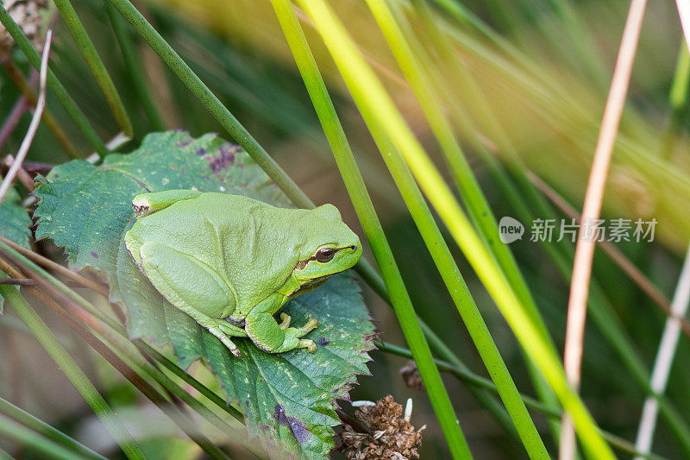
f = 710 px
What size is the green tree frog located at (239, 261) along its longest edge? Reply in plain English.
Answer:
End to end, the green tree frog located at (239, 261) spans about 3.9 cm.
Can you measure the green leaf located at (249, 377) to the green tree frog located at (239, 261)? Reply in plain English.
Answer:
A straight line from the green leaf located at (249, 377) to the green tree frog located at (239, 261) would be 2.2 cm long.
